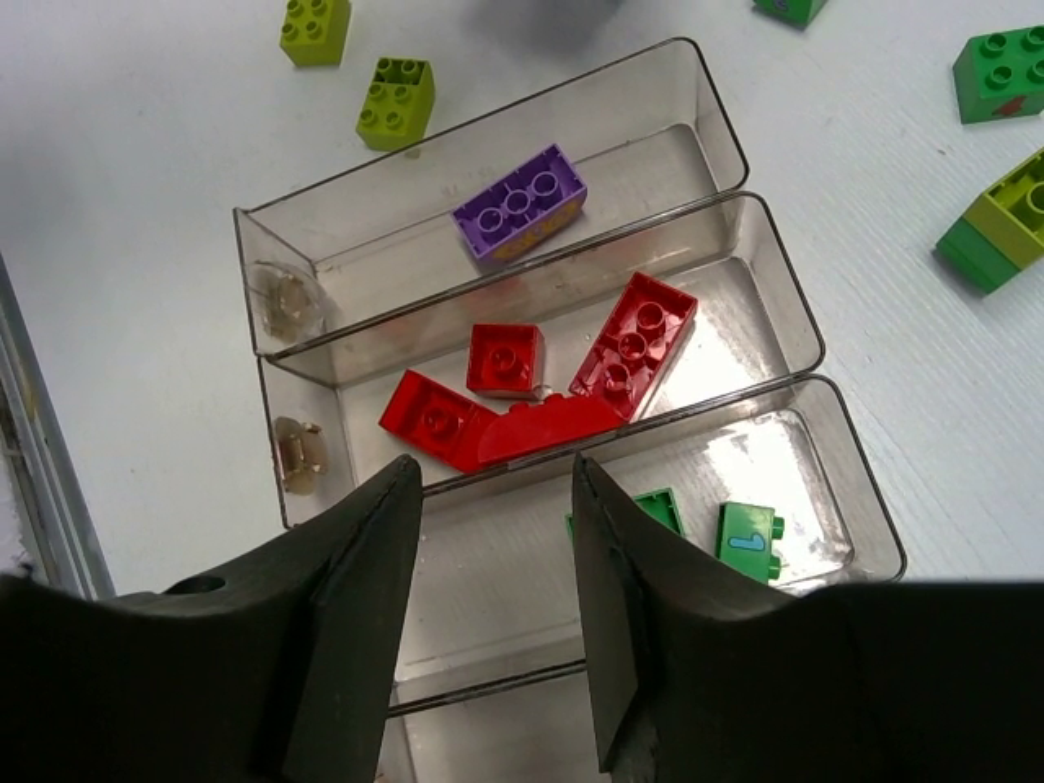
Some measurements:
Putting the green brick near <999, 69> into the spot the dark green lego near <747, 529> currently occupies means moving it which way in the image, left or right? Left
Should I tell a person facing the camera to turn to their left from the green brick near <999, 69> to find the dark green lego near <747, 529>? No
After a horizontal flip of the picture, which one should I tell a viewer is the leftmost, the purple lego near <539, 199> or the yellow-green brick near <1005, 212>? The yellow-green brick
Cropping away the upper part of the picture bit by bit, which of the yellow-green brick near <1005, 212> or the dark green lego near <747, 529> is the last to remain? The dark green lego
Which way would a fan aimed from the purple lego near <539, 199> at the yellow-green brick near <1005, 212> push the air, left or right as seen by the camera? Right
